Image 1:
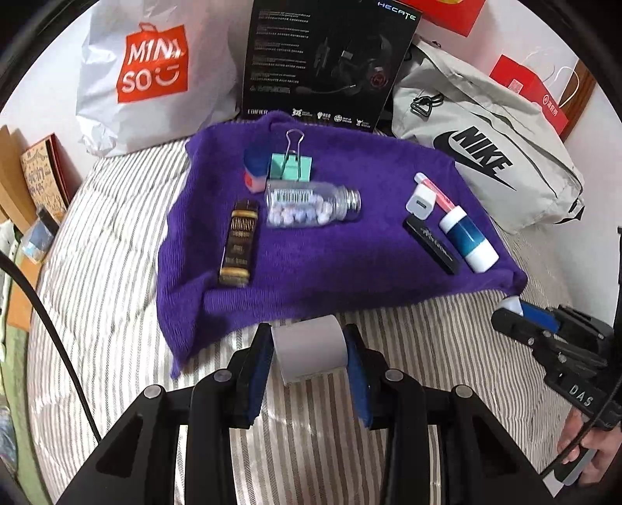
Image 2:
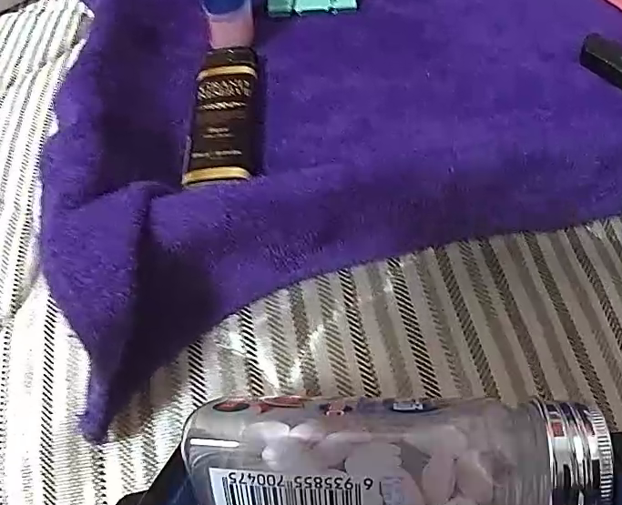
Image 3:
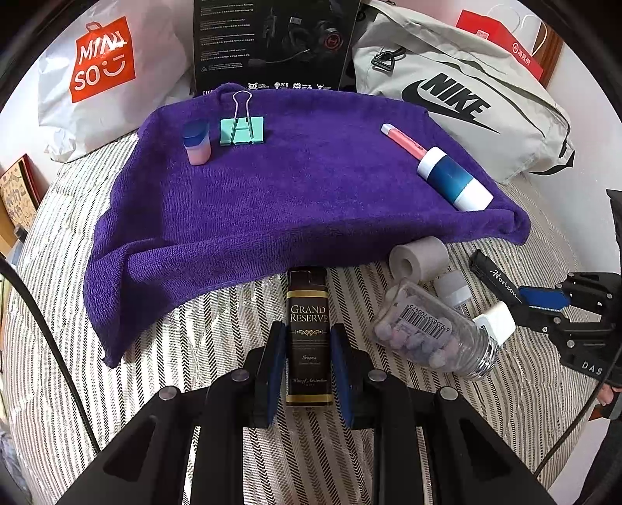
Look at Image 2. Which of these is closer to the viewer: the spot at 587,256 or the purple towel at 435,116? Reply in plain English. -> The spot at 587,256 is the nearer one.
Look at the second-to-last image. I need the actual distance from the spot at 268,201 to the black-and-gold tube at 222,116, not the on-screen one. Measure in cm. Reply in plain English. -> That's roughly 6.5 cm.
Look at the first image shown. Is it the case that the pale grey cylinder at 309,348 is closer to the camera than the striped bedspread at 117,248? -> Yes
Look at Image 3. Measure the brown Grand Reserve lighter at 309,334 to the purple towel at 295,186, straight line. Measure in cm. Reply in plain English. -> roughly 11.3 cm
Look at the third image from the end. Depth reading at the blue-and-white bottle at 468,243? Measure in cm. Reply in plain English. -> Around 20.8 cm.
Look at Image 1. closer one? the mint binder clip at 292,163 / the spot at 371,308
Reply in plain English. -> It looks like the spot at 371,308 is nearer.
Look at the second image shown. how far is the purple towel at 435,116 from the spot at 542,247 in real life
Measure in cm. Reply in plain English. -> My estimate is 6.6 cm.
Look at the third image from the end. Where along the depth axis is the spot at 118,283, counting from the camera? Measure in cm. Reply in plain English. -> It's 15.6 cm away.
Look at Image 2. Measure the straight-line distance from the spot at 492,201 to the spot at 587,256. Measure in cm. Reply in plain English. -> Approximately 4.2 cm.
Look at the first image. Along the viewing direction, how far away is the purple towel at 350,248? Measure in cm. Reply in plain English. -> Maybe 20.5 cm.
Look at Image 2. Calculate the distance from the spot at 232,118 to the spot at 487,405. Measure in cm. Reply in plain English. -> Roughly 13.3 cm.
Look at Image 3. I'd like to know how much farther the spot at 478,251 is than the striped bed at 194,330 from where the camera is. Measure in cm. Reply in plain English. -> It's 4.4 cm deeper.
